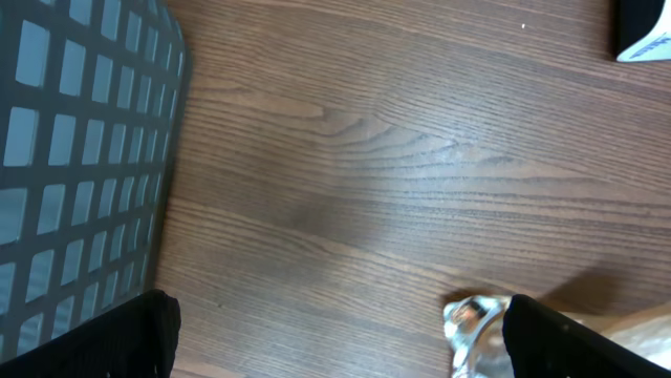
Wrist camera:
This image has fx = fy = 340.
Tell the distance of the fingers tips to the tall grey plastic basket at [96, 61].

197 mm.

